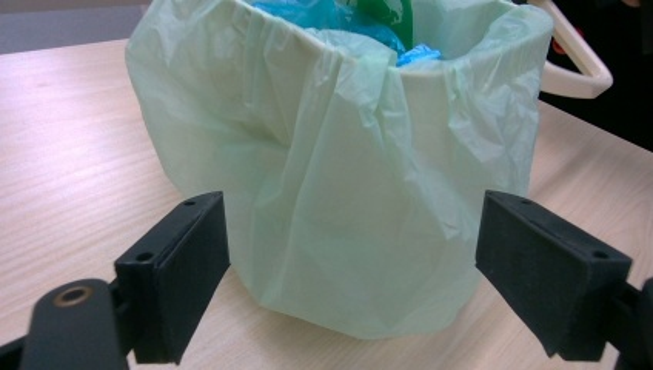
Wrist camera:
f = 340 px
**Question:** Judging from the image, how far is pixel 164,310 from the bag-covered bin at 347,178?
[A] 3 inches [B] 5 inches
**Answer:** A

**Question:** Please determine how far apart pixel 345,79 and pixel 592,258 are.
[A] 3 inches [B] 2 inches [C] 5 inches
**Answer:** A

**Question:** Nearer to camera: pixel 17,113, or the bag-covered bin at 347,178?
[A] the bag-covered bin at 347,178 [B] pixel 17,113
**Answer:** A

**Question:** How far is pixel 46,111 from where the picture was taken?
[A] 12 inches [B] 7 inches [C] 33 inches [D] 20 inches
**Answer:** A

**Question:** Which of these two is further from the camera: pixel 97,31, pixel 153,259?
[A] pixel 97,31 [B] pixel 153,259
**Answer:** A

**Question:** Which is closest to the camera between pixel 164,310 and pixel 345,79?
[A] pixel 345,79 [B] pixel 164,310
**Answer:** B

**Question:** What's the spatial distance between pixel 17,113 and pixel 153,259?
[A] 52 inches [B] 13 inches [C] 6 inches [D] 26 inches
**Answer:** B

